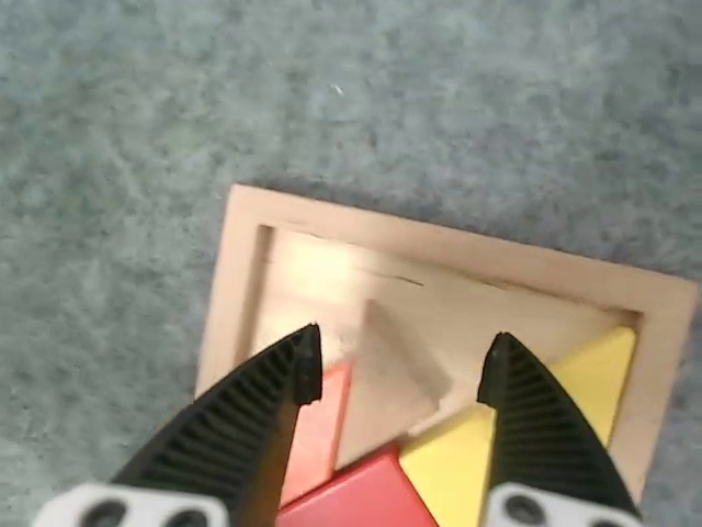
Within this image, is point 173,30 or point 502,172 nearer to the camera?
point 502,172

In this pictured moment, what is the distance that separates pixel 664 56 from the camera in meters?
0.14

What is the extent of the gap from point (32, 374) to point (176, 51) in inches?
5.59

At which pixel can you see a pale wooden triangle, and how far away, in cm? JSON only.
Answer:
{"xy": [389, 368], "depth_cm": 15.9}

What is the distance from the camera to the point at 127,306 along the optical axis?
0.19 meters

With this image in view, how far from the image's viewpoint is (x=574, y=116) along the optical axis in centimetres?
14.3

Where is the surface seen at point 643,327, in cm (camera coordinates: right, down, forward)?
(8.1, 1.9, 13.6)

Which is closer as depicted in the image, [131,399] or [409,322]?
[409,322]

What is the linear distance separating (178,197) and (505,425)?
0.441 ft

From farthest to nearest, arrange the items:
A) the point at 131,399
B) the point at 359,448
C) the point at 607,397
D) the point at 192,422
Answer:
the point at 131,399, the point at 359,448, the point at 607,397, the point at 192,422

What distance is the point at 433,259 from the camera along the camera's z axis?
0.15 meters

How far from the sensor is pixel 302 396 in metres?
0.12

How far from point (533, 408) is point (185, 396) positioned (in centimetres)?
13.3

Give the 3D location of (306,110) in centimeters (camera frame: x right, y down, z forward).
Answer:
(-1.3, -4.9, 16.5)

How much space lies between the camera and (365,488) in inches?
6.17

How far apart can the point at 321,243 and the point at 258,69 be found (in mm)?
62

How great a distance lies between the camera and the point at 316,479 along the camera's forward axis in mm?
160

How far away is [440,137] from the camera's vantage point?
0.15 m
